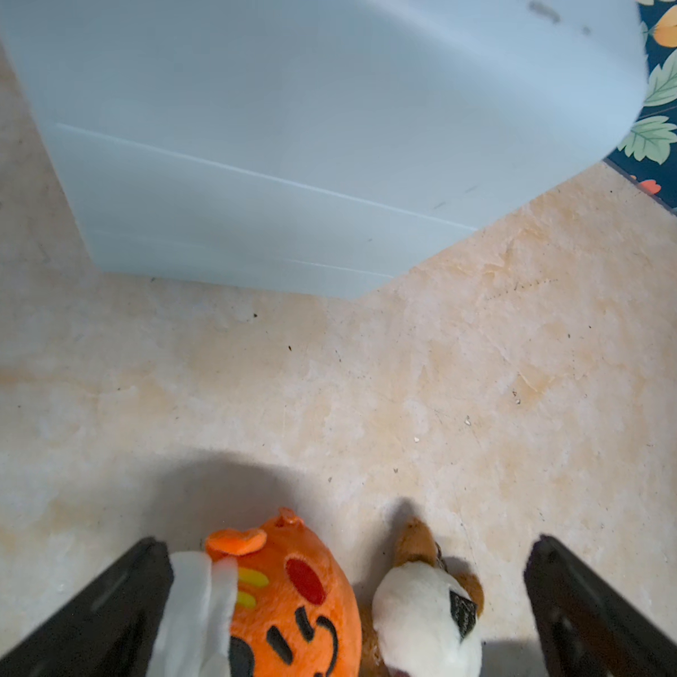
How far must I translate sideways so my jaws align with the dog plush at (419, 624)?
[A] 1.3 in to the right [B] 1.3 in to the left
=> A
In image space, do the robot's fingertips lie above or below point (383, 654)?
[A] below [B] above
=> B
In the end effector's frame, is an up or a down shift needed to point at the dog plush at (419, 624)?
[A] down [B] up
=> A
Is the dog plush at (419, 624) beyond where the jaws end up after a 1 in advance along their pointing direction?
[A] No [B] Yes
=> B
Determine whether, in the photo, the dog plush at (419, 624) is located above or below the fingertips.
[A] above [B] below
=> B
